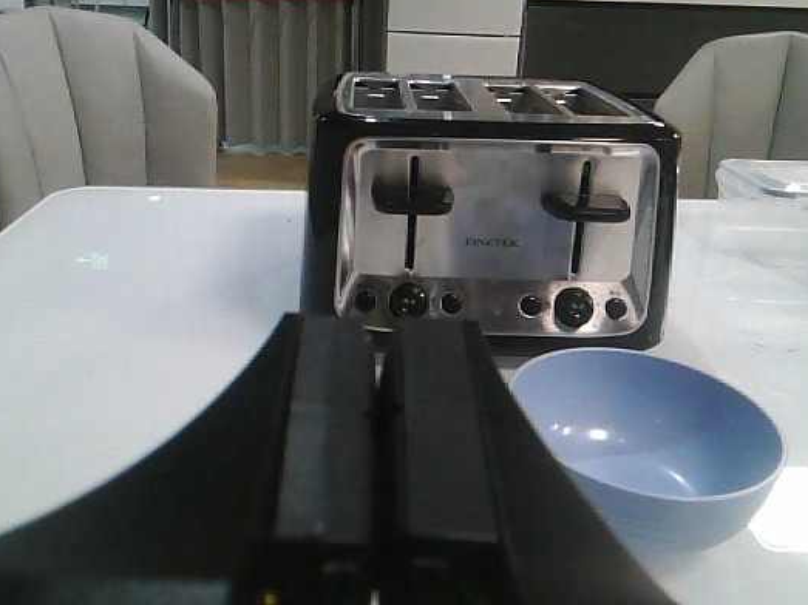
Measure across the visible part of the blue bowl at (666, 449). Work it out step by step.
Physical span ~ 12.9 cm
Opposite edges: (592, 347), (736, 532)
Apparent span = sqrt((736 - 592)**2 + (532 - 347)**2) = 234 px
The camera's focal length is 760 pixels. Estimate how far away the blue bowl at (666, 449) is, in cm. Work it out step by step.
Depth = focal length * physical span / apparent span = 760 * 12.9 / 234 = 41.9 cm
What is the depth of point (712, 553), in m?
0.374
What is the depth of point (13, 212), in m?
1.365
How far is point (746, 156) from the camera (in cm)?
170.9
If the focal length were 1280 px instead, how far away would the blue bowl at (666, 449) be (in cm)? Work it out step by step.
Depth = focal length * physical span / apparent span = 1280 * 12.9 / 234 = 70.6 cm
